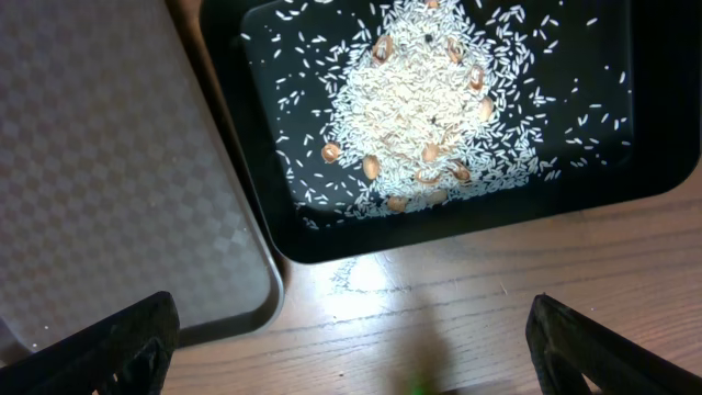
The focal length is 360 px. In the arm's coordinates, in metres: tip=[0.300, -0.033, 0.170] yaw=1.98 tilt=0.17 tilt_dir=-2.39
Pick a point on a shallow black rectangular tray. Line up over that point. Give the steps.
Shallow black rectangular tray: pixel (659, 29)
Spot straight below the gripper: (363, 179)
Error right in the picture ~ 0.175 m
Error up in the picture ~ 0.100 m
Picture right, in the arm's axes = (cos(yaw), sin(yaw)) = (cos(1.98), sin(1.98)) = (-0.398, 0.917)
Picture up, in the arm's axes = (-sin(yaw), cos(yaw)) = (-0.917, -0.398)
Move = error right * picture right + error up * picture up = 0.175 * (-0.398, 0.917) + 0.100 * (-0.917, -0.398) = (-0.161, 0.121) m
Target = tip + move = (0.300, -0.033) + (-0.161, 0.121) = (0.139, 0.088) m
Distance to move = sqrt((-0.161)**2 + 0.121**2) = 0.201 m
Lined up already (within 0.02 m)? 0.201 >= 0.02, so no
